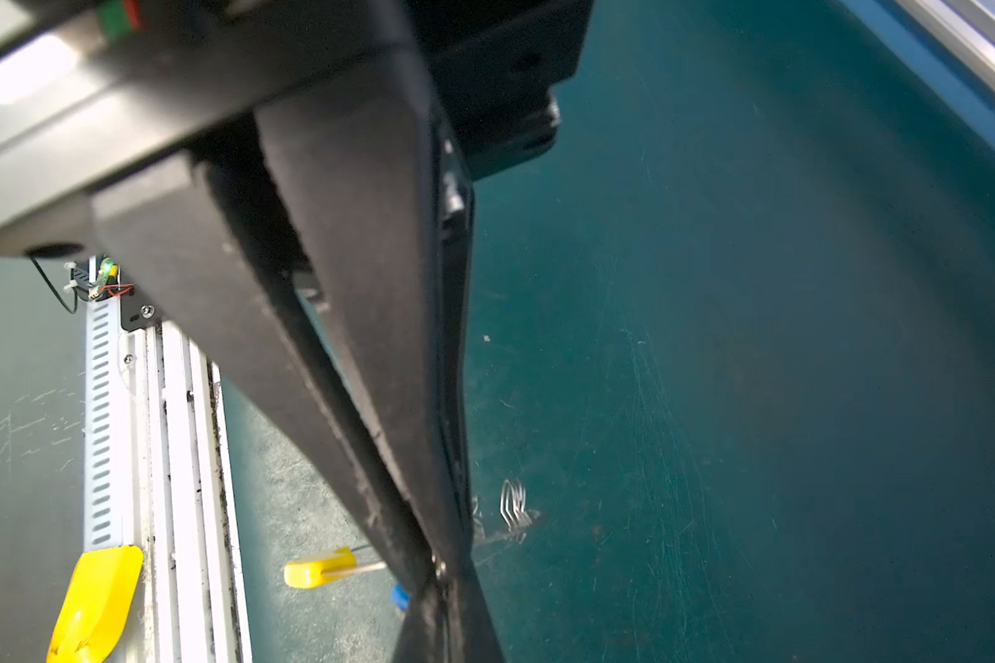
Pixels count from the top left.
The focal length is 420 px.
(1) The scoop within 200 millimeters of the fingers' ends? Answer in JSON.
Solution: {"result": false}
